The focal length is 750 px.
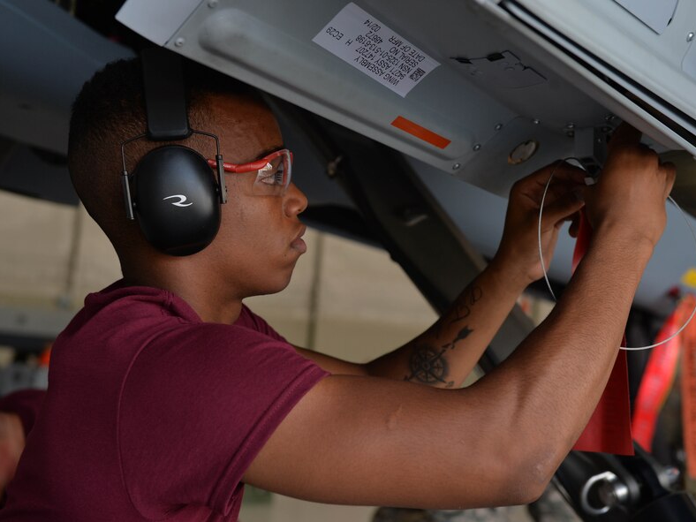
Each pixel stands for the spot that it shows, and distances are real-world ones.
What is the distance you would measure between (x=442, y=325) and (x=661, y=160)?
473mm

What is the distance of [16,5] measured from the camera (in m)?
1.44

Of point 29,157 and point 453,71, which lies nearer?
point 453,71

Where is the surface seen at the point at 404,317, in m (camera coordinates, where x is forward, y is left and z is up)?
(8.86, -0.66, -0.66)

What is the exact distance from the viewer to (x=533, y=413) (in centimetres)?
73

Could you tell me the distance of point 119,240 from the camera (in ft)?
3.16

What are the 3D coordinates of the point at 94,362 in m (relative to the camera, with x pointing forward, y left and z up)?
(0.79, 0.26, -0.11)

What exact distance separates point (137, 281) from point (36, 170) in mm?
1794

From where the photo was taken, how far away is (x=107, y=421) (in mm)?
770

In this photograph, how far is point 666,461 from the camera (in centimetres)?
370

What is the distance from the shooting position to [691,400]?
10.1 ft

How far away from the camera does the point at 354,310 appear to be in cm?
888

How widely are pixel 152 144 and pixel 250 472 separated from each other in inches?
15.9

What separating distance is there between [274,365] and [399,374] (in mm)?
630

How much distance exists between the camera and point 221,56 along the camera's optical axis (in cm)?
86

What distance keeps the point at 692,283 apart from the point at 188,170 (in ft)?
8.62

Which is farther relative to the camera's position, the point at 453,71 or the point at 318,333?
the point at 318,333

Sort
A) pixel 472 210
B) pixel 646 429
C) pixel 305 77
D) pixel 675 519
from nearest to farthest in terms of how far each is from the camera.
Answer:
pixel 305 77 → pixel 675 519 → pixel 472 210 → pixel 646 429

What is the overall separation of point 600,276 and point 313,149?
1.03 meters

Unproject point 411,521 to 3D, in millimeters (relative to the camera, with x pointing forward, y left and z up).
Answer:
(2176, -182, -752)

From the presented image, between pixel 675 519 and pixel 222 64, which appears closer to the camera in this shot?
pixel 222 64

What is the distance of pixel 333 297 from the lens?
8821 mm

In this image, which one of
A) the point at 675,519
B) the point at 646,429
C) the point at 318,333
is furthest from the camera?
the point at 318,333
